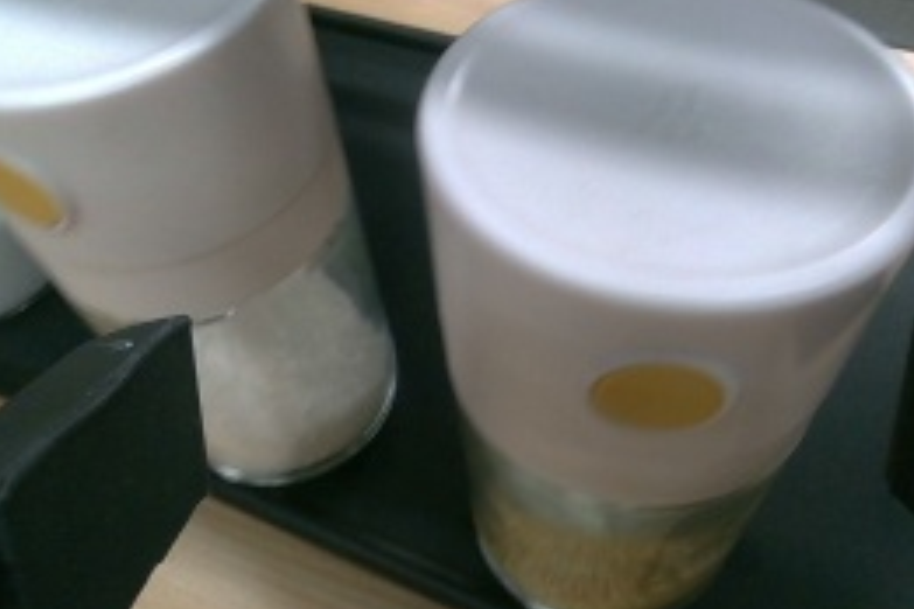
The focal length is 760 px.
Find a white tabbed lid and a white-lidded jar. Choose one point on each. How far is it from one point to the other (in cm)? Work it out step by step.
White tabbed lid: at (681, 134), depth ≈ 8.8 cm
White-lidded jar: at (99, 54), depth ≈ 10.1 cm
Difference in the image plane ≈ 7.5 cm
Depth difference = 10.1 - 8.8 = 1.3 cm
Straight-line distance = √(difference in the image plane² + depth difference²) = √(7.5² + 1.3²) = 7.6 cm
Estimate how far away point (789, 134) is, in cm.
8.7
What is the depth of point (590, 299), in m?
0.078
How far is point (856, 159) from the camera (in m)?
0.084
